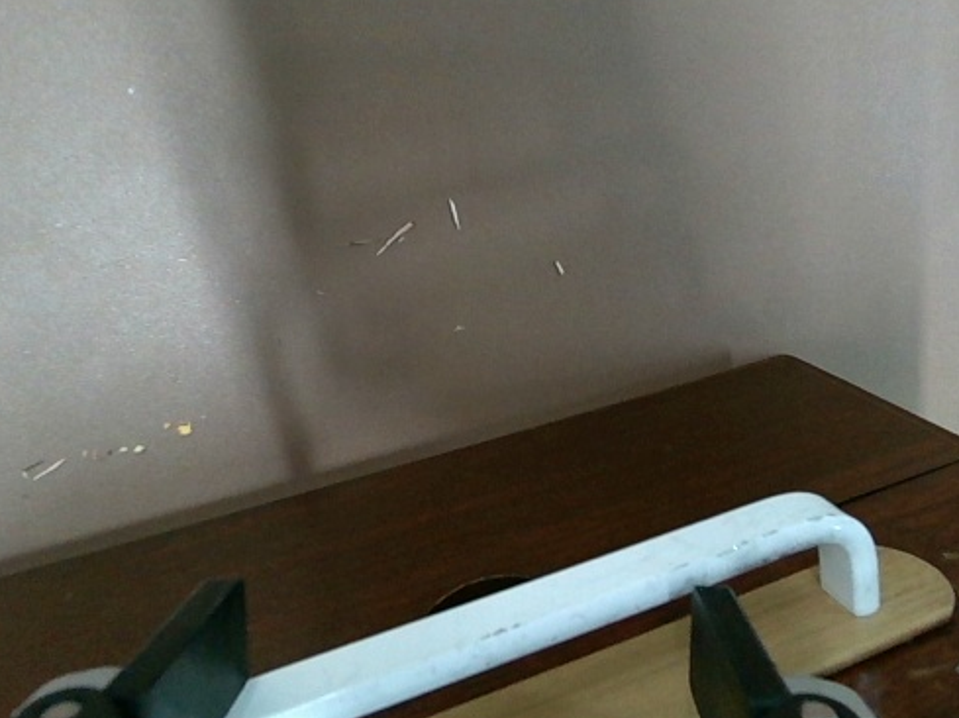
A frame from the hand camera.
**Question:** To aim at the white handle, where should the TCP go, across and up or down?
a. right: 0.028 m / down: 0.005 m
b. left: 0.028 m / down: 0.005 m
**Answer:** b

